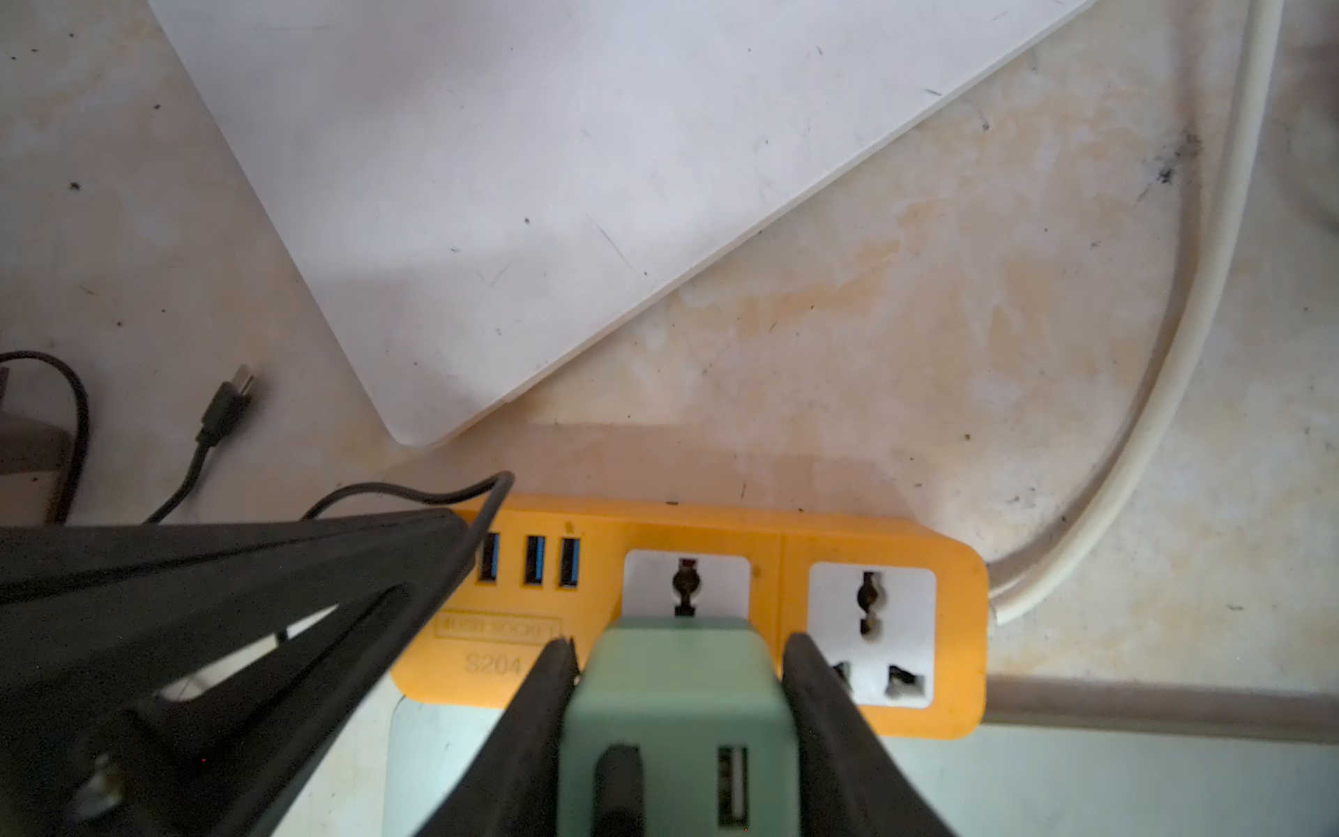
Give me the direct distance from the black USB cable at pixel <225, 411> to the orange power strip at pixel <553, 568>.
Around 12.3 centimetres, point to point.

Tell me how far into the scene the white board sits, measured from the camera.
15.1 centimetres or so.

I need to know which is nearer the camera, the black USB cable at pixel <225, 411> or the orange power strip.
The orange power strip, I think.

